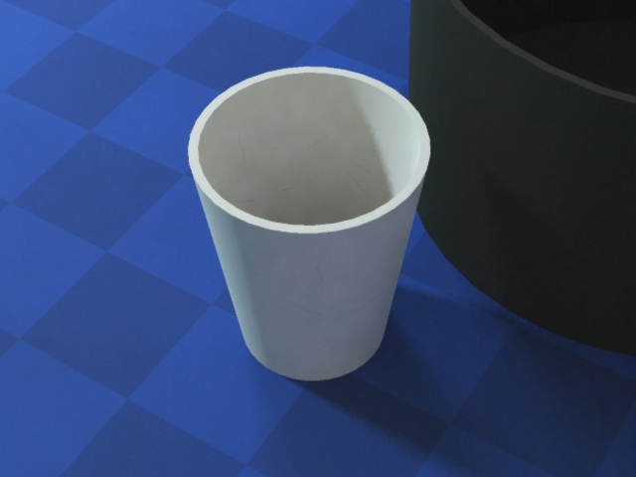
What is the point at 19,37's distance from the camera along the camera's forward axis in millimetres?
543

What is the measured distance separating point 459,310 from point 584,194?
3.20 inches

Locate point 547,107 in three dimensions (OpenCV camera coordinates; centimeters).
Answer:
(6.9, -3.9, 35.3)

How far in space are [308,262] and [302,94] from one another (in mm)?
69

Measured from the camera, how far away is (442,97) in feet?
1.307

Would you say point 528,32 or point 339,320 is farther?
point 528,32

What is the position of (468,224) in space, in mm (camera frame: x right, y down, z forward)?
(54, -5, 420)

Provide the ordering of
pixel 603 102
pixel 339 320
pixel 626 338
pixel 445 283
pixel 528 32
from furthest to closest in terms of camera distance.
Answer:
pixel 528 32
pixel 445 283
pixel 626 338
pixel 339 320
pixel 603 102

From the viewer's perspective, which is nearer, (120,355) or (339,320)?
(339,320)

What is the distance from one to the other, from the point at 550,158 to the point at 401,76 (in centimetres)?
16.5

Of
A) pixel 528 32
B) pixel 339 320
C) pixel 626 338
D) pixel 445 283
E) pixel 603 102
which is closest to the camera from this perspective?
pixel 603 102

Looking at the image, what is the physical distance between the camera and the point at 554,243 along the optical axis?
15.40 inches

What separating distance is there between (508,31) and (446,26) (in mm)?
161

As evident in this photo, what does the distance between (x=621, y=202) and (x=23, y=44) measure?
11.79 inches

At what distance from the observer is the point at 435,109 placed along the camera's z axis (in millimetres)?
408

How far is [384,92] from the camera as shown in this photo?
37.9 cm

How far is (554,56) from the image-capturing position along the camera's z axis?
0.523 metres

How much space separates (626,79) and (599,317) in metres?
0.147

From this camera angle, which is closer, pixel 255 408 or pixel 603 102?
pixel 603 102

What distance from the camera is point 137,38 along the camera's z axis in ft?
1.776

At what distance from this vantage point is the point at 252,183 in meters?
0.405

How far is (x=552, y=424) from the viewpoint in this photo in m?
0.397

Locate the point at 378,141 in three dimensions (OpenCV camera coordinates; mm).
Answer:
(20, -32, 392)
